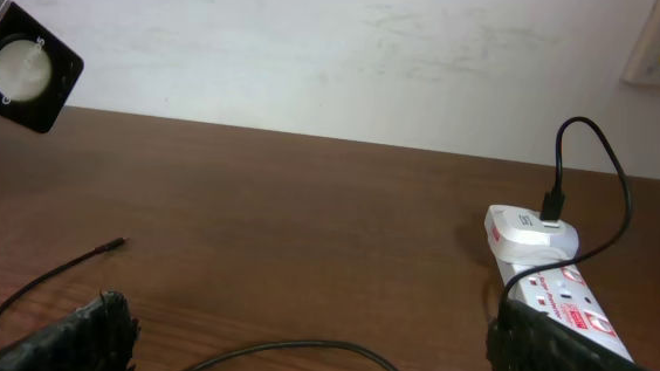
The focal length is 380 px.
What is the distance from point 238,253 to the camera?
372 millimetres

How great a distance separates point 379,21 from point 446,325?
41.7cm

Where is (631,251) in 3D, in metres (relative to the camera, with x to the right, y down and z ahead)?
(0.337, 0.073, 0.436)

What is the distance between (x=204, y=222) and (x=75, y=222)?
13.3cm

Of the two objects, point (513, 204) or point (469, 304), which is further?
point (513, 204)

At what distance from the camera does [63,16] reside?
593mm

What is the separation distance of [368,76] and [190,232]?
353 millimetres

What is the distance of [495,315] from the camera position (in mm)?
335

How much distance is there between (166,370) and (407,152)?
1.516ft

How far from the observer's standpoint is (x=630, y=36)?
514 mm

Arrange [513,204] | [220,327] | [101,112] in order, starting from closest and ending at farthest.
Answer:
[220,327]
[513,204]
[101,112]

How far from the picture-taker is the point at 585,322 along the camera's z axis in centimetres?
30.0

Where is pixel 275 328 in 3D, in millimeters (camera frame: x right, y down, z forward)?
(-43, 113, 301)

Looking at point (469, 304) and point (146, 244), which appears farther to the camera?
point (146, 244)

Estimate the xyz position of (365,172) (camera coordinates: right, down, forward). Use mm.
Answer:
(50, -19, 542)

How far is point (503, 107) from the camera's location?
58.0cm

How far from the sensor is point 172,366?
26.3cm

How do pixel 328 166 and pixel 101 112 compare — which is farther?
pixel 101 112

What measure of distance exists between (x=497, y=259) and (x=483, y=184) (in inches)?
7.40

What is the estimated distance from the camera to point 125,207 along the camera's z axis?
421mm

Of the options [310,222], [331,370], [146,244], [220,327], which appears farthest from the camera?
[310,222]

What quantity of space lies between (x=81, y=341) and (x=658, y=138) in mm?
741

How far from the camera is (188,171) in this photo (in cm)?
50.2
